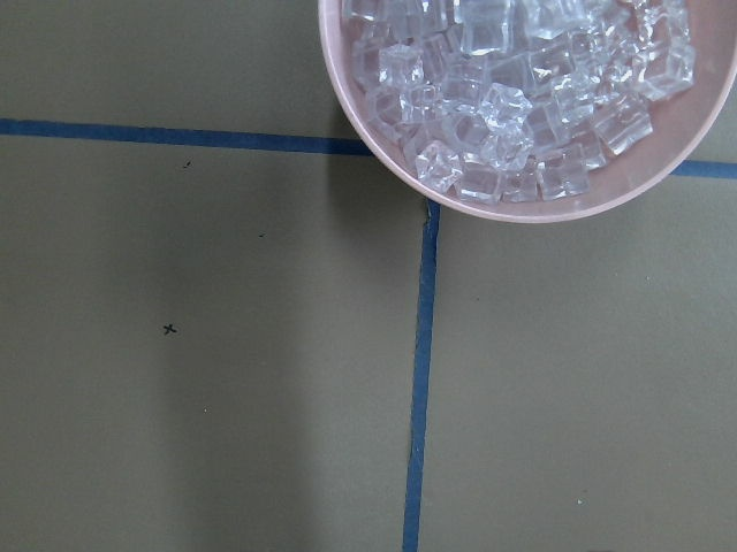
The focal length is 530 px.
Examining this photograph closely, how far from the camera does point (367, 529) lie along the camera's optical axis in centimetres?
35.8

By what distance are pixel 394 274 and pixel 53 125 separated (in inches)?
9.40

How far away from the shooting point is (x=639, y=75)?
0.937 ft

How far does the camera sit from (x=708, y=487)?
14.15 inches

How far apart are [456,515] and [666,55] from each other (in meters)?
0.306

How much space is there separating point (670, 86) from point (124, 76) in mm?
322

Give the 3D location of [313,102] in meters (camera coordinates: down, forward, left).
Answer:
(-0.110, 0.341, 0.036)

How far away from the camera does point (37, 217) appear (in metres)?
0.344

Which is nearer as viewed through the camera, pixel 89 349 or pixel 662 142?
pixel 662 142

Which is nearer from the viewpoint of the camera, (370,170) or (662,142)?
(662,142)

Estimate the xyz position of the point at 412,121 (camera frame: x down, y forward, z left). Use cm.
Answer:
(-8.2, 28.7, -2.3)

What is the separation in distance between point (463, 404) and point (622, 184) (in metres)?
0.170

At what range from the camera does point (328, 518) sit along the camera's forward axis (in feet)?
1.172

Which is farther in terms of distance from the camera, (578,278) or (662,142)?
(578,278)

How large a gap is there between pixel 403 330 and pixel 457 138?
0.426ft

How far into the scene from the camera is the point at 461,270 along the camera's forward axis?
1.144 feet

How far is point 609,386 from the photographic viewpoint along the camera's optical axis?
354mm

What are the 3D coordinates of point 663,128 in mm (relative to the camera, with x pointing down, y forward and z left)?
(-77, 279, -154)

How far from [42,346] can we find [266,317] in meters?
0.149

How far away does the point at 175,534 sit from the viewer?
14.06 inches

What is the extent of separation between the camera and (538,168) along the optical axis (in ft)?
0.965
